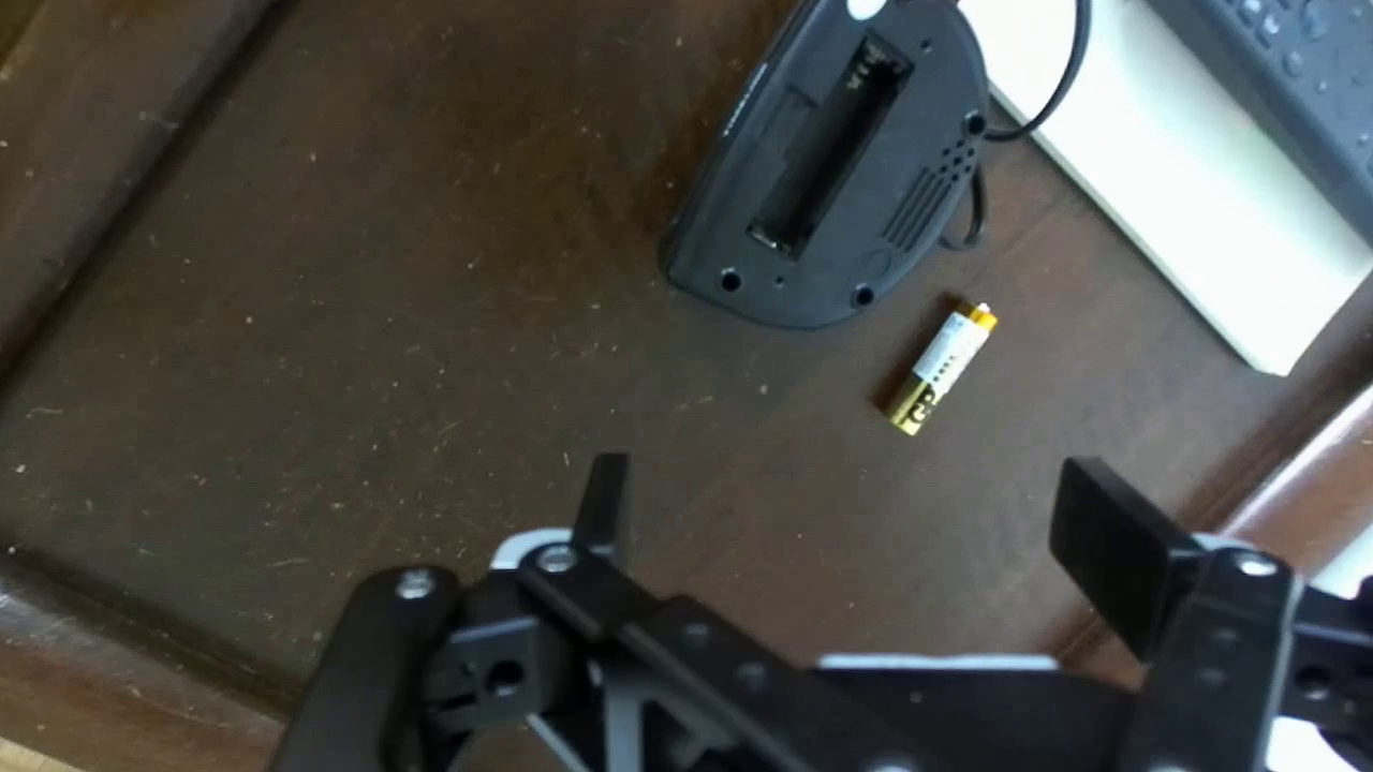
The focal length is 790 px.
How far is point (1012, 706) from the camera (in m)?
0.089
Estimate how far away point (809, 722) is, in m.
0.075
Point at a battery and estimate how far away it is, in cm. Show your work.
Location: (942, 369)
Opposite edges: (898, 427), (983, 303)
Span in pixels = √((983 - 898)² + (427 - 303)²) = 150 px
Physical span ≈ 5.0 cm
Distance from the camera = focal length × physical span / span in pixels = 790 × 5.0 / 150 = 26.3 cm
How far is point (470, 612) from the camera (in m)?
0.110
